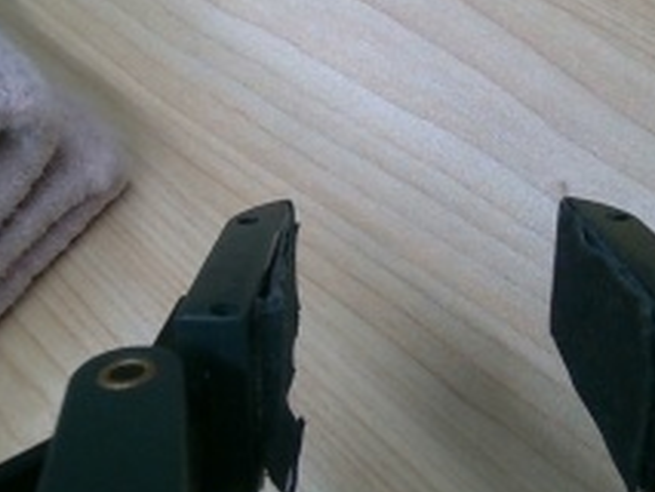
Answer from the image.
Input: Compared with the surface at (121, 26), is the surface at (7, 87) farther from the camera? (yes/no)
Output: No.
Input: What's the distance to the surface at (496, 176) from the camera position? Give it in millimetres. Tell me briefly.
Output: It's roughly 141 millimetres from the lens.
Input: In this picture, how far from the camera is the surface at (628, 318)? Give it in millimetres. Tell me briefly.
Output: It's roughly 74 millimetres from the lens.
Input: Estimate how far from the lens the surface at (395, 345) is. Give it in millimetres. Tell me briefly.
Output: Maybe 134 millimetres.
Input: Give the depth of the surface at (201, 10) relative to the camera. Give it in millimetres. Tell me briefly.
Output: Around 166 millimetres.
